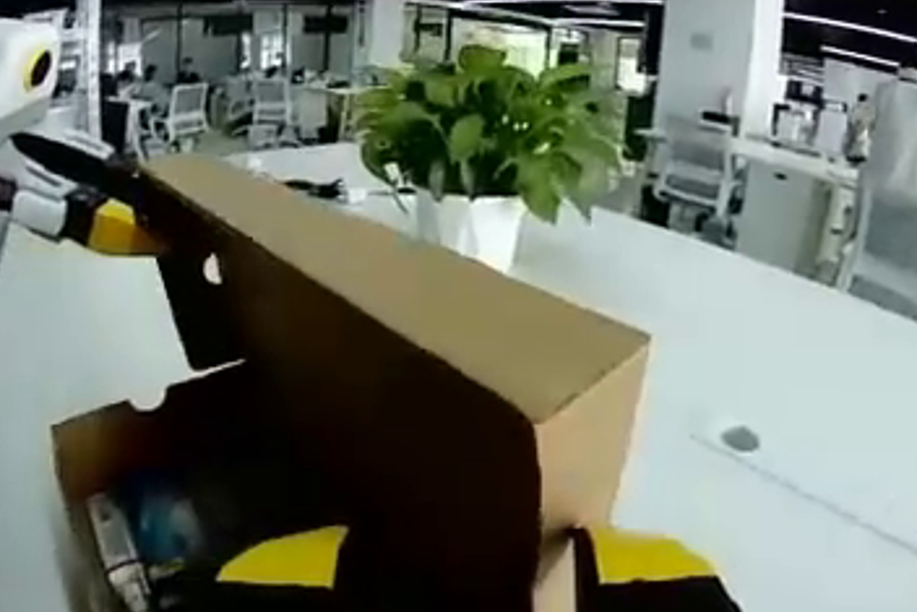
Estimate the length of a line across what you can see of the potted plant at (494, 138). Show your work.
Physical size ≈ 24.8 cm
Opposite edges: (445, 65), (551, 223)
Size in pixels = √((551 − 445)² + (223 − 65)²) = 190 px
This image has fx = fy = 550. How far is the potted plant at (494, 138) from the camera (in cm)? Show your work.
Distance = focal length × physical size / size in pixels = 550 × 24.8 / 190 = 71.8 cm
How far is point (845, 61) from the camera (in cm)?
499.6
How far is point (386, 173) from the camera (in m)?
0.865
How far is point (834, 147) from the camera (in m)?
4.208
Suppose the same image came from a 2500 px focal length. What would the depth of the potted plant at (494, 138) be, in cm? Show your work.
Distance = focal length × physical size / size in pixels = 2500 × 24.8 / 190 = 326.3 cm
